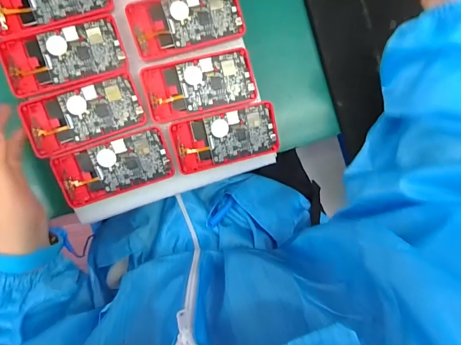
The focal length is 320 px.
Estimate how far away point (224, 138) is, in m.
0.364
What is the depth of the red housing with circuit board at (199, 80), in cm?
36.0
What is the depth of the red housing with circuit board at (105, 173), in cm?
36.1
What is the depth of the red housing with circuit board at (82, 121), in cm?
34.6
